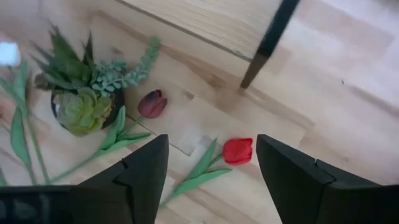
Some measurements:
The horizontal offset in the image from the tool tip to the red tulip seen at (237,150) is 0.05 m to the right.
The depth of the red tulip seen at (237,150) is 0.30 m.
